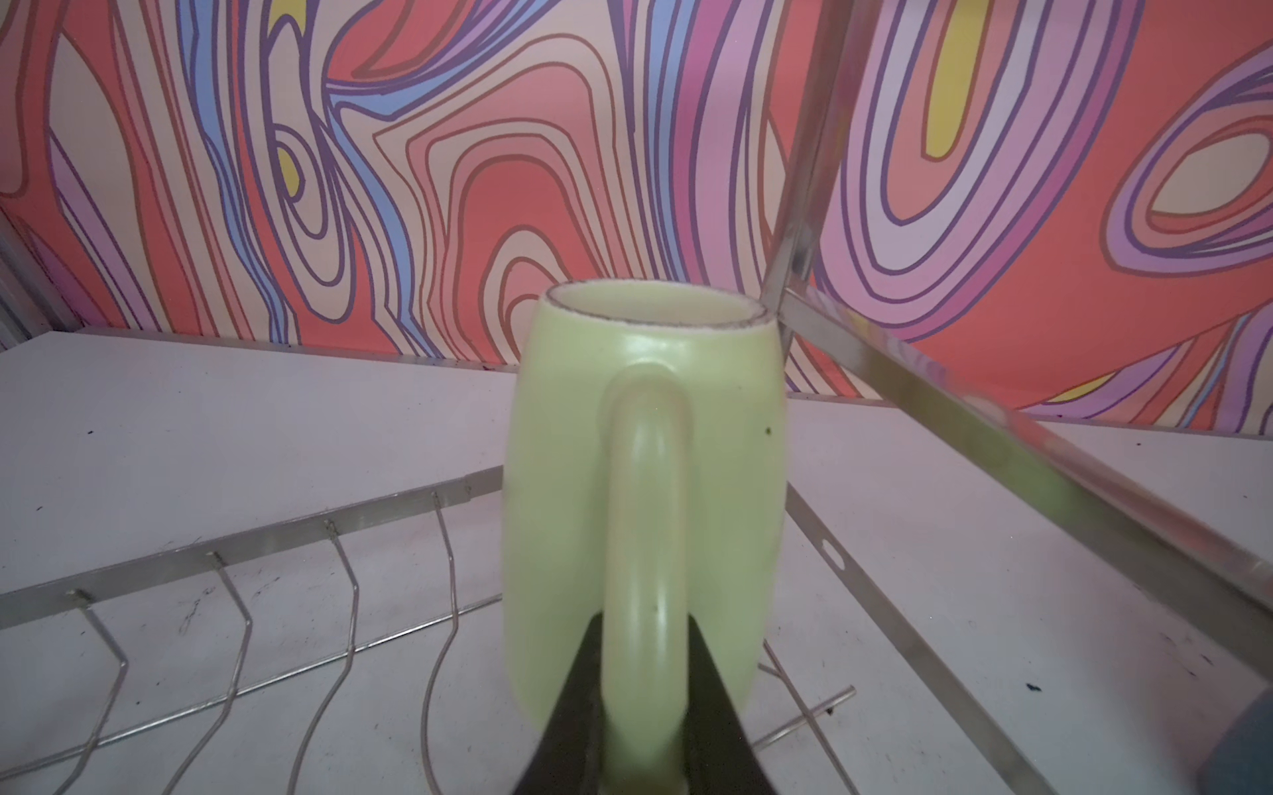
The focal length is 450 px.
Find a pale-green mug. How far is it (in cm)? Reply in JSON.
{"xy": [647, 428], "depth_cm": 8.1}
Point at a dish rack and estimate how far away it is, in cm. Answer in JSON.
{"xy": [1160, 548], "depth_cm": 8.2}
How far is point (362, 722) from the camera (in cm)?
18.1
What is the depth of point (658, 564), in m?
0.074
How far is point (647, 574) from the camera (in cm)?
7.3
